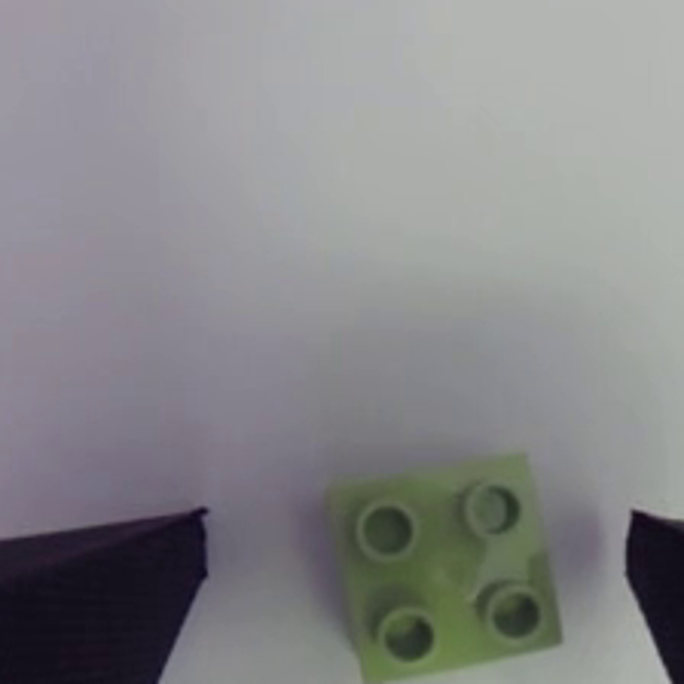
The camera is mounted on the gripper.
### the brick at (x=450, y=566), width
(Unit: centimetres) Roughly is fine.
3 cm

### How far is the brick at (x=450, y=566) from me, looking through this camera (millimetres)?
103 mm

